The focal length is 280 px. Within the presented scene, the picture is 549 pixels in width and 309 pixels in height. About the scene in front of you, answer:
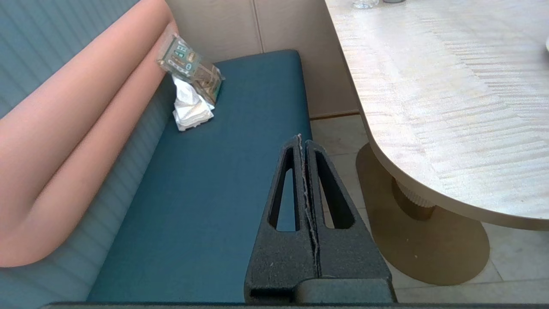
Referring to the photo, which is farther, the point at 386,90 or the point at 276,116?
the point at 276,116

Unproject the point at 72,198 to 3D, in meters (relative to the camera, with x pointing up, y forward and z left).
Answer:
(-0.093, 0.585, 0.430)

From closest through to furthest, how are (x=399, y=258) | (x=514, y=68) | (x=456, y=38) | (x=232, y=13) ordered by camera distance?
(x=514, y=68), (x=456, y=38), (x=399, y=258), (x=232, y=13)

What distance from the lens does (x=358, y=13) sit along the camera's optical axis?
733mm

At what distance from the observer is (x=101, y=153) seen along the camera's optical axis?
0.678m

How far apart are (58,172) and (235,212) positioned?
0.397 metres

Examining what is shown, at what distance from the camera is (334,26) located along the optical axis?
0.692 meters

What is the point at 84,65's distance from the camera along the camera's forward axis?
0.672m

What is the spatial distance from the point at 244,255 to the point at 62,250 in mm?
403

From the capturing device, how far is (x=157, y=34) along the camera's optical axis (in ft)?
3.313

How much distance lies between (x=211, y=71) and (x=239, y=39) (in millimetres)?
369

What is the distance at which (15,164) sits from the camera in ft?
1.610

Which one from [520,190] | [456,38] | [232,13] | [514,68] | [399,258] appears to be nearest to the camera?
[520,190]

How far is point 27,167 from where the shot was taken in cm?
50.9

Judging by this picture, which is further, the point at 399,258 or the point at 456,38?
the point at 399,258

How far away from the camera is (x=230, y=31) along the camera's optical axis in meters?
1.393

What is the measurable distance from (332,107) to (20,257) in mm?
1516

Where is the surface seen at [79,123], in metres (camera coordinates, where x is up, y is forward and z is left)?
(0.073, 0.628, 0.444)

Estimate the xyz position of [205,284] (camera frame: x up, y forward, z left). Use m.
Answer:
(-0.280, 0.600, 0.151)

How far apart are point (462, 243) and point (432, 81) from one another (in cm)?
81.2

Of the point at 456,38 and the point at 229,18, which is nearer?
the point at 456,38

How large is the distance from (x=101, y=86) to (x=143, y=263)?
1.493 feet

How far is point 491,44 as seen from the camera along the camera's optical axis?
1.661ft
